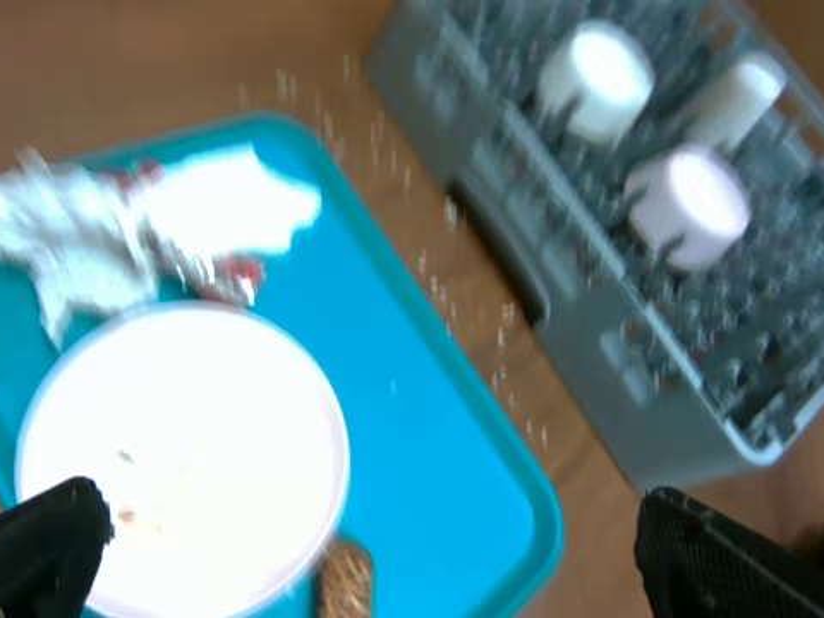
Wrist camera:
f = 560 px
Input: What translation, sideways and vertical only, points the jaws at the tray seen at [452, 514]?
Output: Right: 2.2 inches, then down: 9.0 inches.
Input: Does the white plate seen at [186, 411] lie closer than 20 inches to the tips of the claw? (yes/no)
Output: Yes.
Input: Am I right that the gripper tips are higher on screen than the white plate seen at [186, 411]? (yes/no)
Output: No.
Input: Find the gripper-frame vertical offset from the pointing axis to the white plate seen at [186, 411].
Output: Down: 5.3 inches.
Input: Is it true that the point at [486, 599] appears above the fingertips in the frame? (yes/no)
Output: No.
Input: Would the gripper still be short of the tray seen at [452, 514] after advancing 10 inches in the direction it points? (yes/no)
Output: No.
